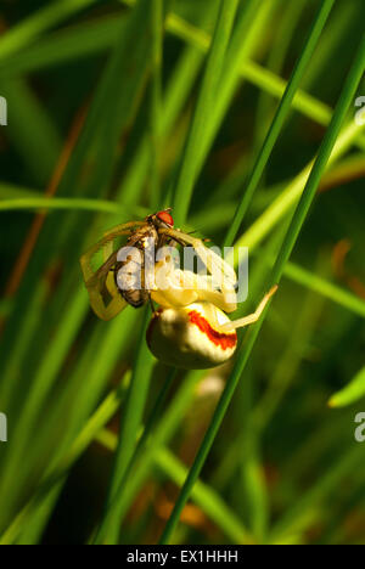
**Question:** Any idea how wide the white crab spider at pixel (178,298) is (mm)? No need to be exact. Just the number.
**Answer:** 8

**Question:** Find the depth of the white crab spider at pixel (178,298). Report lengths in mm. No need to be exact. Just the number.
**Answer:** 76

